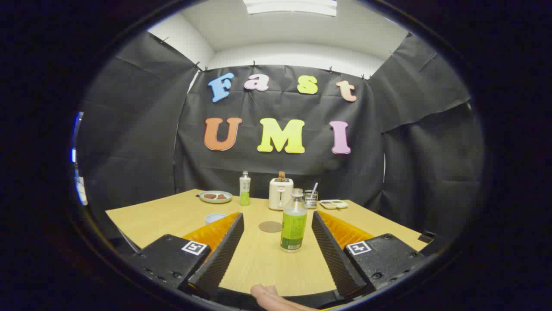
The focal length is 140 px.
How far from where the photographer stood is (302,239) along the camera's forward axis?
307 mm

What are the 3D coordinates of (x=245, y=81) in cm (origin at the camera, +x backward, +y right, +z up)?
(-107.9, -32.1, 82.2)

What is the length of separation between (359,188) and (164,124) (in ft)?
5.646

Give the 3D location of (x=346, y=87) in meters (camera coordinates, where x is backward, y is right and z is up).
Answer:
(-1.070, 0.656, 0.800)

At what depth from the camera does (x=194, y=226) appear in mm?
361

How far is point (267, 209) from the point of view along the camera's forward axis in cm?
68.0

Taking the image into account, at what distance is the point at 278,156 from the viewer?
1.002 meters

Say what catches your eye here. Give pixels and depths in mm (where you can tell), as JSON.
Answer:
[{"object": "toaster", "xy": [280, 193], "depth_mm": 686}, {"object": "plate", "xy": [215, 197]}, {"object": "wooden worktop", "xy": [151, 217]}, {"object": "pale cup", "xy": [214, 217]}, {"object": "small glass jar", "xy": [310, 199]}, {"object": "tray", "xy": [332, 204], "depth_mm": 733}]

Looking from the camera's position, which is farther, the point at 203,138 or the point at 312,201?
the point at 203,138

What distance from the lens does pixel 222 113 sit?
3.409ft

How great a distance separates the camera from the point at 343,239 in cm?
8.5

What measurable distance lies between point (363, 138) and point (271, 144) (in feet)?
2.508

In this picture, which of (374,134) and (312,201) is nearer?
(312,201)

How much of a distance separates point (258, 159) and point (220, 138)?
1.209 feet

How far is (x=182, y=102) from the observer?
967mm

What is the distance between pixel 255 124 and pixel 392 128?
113.2cm

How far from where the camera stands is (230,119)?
3.387 feet
